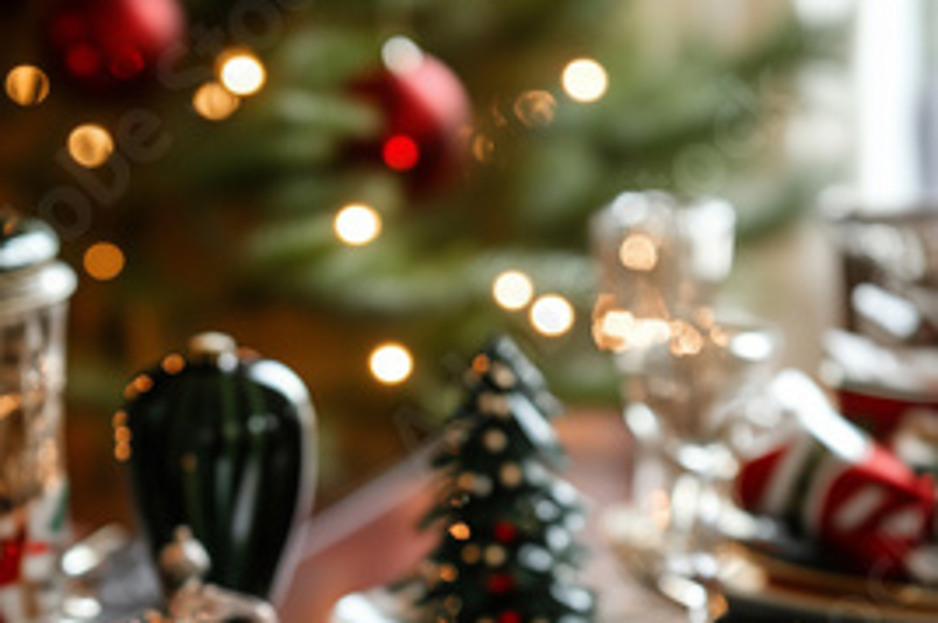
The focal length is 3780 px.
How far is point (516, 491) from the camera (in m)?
1.328
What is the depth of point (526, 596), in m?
1.302
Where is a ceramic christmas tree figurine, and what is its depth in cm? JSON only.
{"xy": [505, 540], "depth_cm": 131.7}
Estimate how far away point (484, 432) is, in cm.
133.8
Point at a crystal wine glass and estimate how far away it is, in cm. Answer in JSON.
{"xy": [677, 411], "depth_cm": 140.7}
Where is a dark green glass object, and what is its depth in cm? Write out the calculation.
Pixel: (222, 460)
Edge pixels: (194, 341), (260, 596)
Size in pixels = √((260 - 194)² + (596 - 341)²) = 263 px
True size ≈ 9.1 cm
Depth = focal length × true size / size in pixels = 3780 × 9.1 / 263 = 130.8 cm
